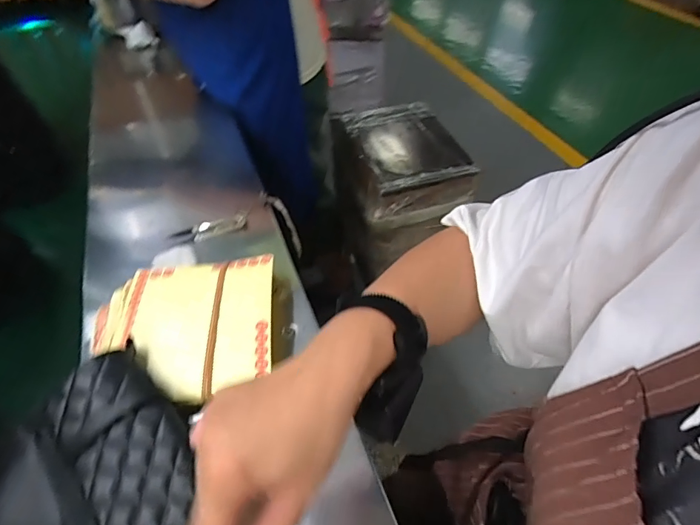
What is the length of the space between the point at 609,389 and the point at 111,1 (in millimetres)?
1225

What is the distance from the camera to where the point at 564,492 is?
0.233 metres

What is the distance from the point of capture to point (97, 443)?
14.19 inches

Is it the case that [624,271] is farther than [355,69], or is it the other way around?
[355,69]

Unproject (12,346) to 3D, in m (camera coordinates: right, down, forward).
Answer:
(-0.385, 0.096, 0.520)

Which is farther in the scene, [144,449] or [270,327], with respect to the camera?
[270,327]

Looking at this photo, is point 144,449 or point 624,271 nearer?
point 624,271

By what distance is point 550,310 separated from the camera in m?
0.306

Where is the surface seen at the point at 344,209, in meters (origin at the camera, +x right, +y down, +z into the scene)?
(-0.012, -0.133, 1.117)

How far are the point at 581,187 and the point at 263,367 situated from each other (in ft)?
1.013

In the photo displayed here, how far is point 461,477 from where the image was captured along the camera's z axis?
50.1cm

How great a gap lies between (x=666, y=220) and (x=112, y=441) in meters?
0.410

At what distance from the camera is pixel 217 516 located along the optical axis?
0.764ft

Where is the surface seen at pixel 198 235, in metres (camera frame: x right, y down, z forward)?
(-0.195, -0.035, 0.584)

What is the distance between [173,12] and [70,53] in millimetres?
826

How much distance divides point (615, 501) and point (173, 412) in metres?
0.324

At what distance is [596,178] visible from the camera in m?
0.268

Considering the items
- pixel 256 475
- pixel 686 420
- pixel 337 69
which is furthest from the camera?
pixel 337 69

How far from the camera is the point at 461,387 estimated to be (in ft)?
2.073

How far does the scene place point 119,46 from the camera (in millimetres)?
1101

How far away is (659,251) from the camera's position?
227 mm

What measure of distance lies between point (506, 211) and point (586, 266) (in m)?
0.104

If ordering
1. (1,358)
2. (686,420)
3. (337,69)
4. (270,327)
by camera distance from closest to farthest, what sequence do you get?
(686,420), (270,327), (1,358), (337,69)
